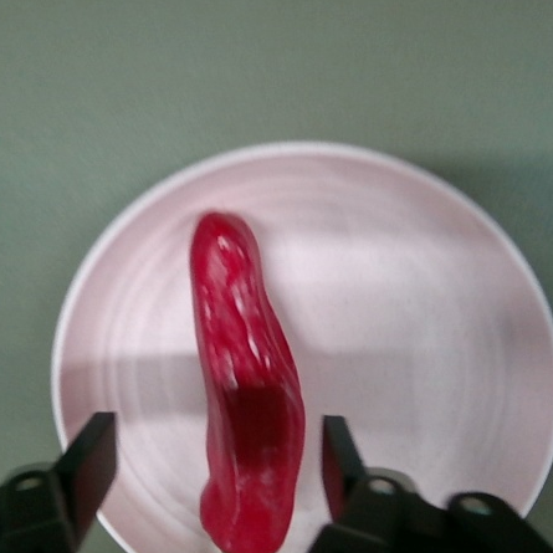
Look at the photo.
Query: Would the tool's pointing direction hit within 3.8 cm of the plate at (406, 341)?
A) Yes B) No
Result: B)
Query: What vertical correction in the tool frame aligns the tool tip with the chili?
Result: up 1.8 cm
Query: Distance from the jaw tips to the chili along the approach axis?
Result: 1.2 cm
Query: sideways move needed to align with the chili?
Result: right 0.9 cm
Query: depth of the plate
A) 20.1 cm B) 36.0 cm
Result: A)
